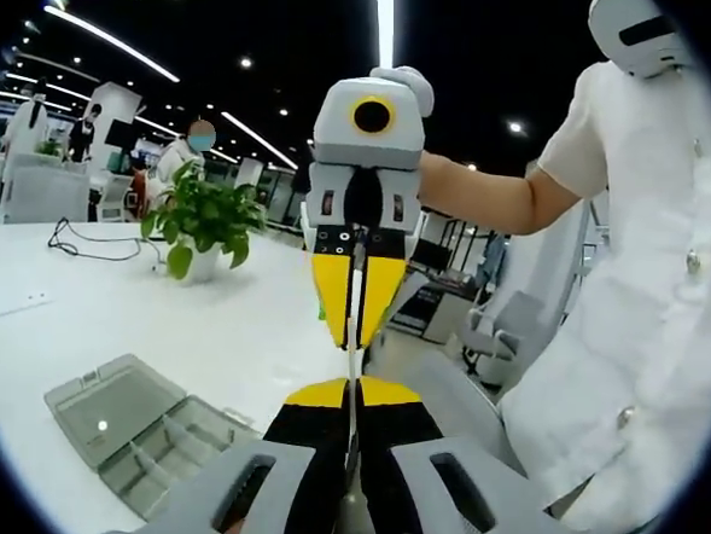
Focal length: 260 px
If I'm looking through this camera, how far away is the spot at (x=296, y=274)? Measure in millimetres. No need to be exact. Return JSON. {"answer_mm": 1095}
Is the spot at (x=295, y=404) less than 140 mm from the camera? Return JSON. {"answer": true}
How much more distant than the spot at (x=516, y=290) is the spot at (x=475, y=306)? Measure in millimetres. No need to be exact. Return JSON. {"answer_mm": 563}
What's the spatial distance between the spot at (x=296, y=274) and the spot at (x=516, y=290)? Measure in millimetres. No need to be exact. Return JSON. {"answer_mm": 2067}
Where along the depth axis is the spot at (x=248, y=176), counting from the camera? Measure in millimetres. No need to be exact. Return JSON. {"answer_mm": 4762}
